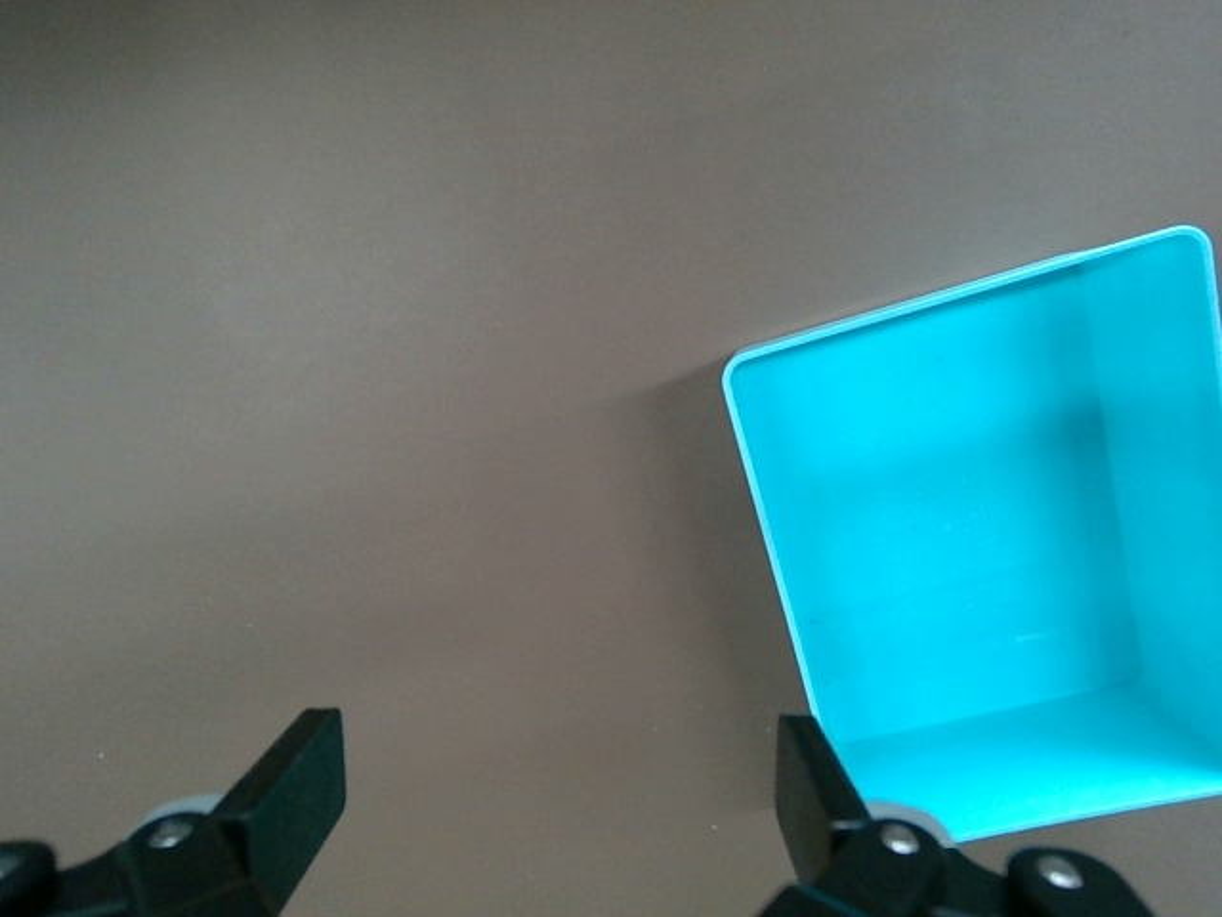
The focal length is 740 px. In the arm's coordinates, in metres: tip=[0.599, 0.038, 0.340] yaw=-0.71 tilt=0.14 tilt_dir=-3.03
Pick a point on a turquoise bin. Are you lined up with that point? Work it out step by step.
Turquoise bin: pixel (982, 459)
Going straight down, the gripper lands at: (641, 441)
Gap right in the picture ≈ 0.223 m
Gap up in the picture ≈ -0.010 m
Picture right, in the arm's axes = (cos(yaw), sin(yaw)) = (cos(-0.71), sin(-0.71)) = (0.758, -0.652)
Picture up, in the arm's axes = (-sin(yaw), cos(yaw)) = (0.652, 0.758)
Move = gap right * picture right + gap up * picture up = 0.223 * (0.758, -0.652) + (-0.010) * (0.652, 0.758) = (0.163, -0.153) m
New position = tip + move = (0.599, 0.038) + (0.163, -0.153) = (0.762, -0.115) m
Length of the move = sqrt(0.163^2 + (-0.153)^2) = 0.224 m
Lined up (within 0.02 m)? 0.224 >= 0.02, so no
